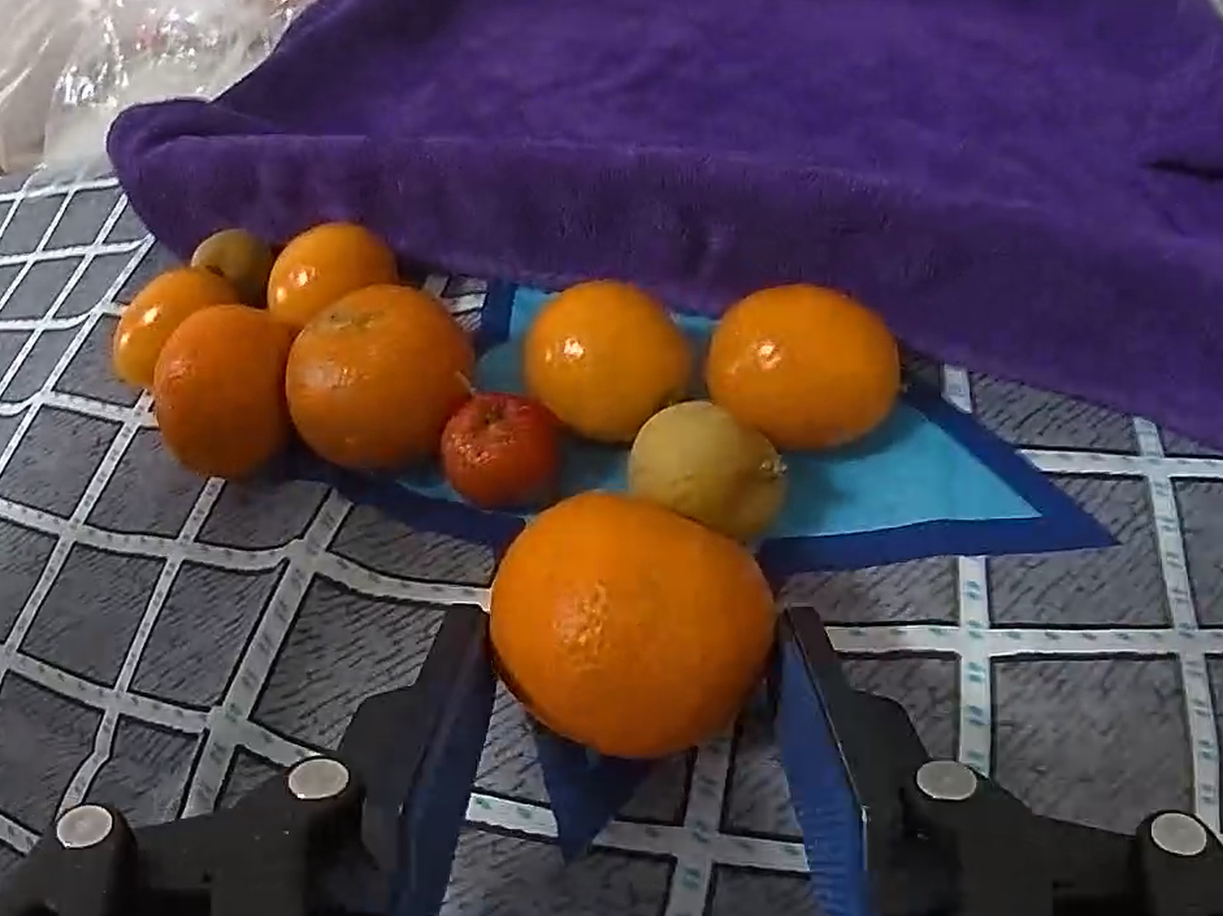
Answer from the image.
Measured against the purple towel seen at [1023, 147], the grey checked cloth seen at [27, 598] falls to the left in the image.
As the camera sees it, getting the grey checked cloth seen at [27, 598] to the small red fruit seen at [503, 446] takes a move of 12.6 centimeters to the right, 3.9 centimeters up and 0.7 centimeters back.
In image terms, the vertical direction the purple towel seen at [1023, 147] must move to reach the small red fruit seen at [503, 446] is down.
